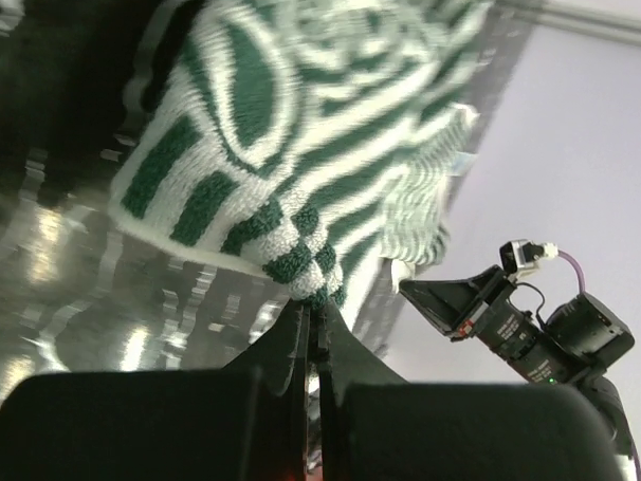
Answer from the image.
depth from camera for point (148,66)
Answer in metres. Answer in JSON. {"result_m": 0.139}
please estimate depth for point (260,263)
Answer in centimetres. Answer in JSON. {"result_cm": 12.3}
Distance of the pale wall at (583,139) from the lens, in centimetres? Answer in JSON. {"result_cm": 74.8}
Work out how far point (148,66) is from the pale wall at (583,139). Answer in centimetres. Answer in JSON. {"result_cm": 82.2}
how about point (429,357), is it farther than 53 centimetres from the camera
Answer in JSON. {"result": true}
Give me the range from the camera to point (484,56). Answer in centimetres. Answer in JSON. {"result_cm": 52.9}
